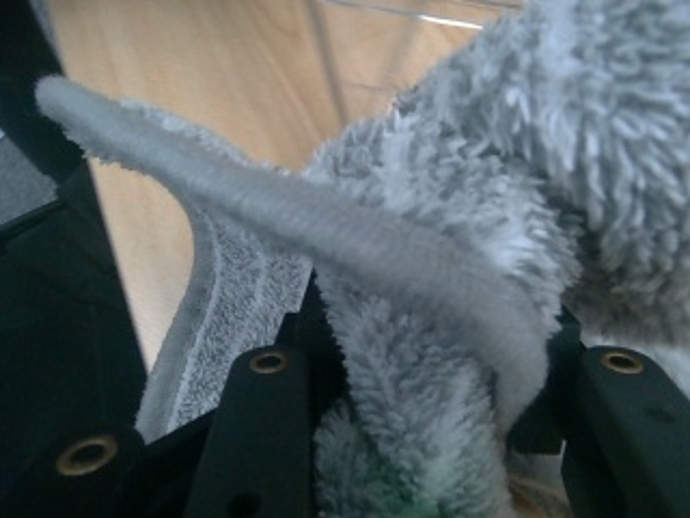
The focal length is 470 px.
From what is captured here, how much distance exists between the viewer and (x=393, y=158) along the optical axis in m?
0.079

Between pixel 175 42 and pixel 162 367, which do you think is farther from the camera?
pixel 175 42

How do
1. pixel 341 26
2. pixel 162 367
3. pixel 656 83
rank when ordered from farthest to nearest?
pixel 341 26 → pixel 162 367 → pixel 656 83

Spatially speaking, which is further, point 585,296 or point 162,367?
point 162,367

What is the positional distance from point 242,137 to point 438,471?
0.156 m

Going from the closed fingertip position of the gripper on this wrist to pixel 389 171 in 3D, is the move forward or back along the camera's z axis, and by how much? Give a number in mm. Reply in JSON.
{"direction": "back", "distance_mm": 33}

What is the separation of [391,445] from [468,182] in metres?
0.043

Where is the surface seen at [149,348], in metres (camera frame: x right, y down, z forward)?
(-0.067, 0.031, 0.167)

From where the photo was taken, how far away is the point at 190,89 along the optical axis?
8.02 inches

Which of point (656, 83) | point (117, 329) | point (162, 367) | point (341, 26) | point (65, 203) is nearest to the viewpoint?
point (656, 83)

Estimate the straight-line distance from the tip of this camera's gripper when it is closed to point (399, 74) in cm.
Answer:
11.3

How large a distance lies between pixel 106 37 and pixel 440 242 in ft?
0.718

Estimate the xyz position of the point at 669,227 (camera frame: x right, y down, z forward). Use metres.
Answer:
(0.050, -0.005, 0.068)

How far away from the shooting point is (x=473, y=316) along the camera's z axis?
2.68 inches

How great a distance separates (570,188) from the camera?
0.070 meters

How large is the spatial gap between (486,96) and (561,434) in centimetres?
5.7

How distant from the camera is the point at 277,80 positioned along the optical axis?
0.651 ft

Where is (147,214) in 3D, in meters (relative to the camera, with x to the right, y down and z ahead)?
(-0.076, -0.017, 0.185)

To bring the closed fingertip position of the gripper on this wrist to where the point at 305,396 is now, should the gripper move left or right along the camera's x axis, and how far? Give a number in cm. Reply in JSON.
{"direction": "left", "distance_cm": 2.1}

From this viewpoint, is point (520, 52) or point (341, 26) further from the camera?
point (341, 26)

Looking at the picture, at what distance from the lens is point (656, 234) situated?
7.0cm

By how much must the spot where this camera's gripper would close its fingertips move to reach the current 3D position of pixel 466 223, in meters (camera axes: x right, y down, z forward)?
(0.003, -0.012, -0.040)

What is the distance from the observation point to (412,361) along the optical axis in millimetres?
72

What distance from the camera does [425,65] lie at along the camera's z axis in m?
0.190

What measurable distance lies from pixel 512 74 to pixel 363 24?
150 millimetres

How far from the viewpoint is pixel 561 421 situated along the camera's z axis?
7.5cm

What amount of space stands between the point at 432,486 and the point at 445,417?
0.034 ft
